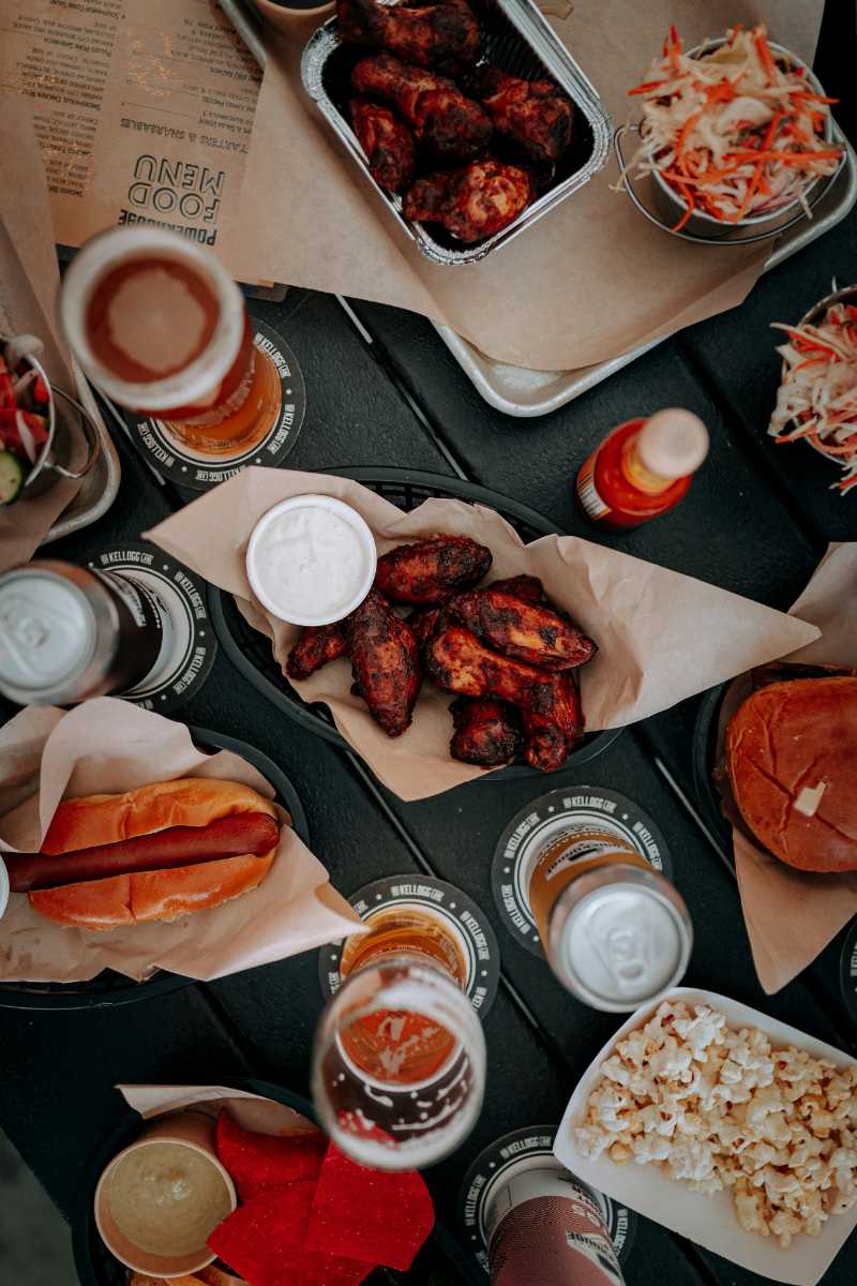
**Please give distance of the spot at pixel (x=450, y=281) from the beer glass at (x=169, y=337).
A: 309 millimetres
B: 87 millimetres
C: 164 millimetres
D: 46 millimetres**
C

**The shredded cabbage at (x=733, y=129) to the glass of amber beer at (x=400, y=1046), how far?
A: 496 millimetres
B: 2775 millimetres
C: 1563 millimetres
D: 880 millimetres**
A

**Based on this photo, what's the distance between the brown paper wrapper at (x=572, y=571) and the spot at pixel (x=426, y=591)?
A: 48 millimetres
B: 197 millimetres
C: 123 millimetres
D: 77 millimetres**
D

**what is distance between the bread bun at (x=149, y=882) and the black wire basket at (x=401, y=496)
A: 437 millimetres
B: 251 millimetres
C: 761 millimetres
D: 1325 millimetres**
B

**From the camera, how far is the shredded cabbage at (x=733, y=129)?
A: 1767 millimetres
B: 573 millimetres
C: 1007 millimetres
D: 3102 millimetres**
B

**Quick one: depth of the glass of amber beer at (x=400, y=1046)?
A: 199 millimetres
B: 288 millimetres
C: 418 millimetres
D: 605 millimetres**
D

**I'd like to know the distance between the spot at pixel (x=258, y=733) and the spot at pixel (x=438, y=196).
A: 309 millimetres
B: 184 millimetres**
A

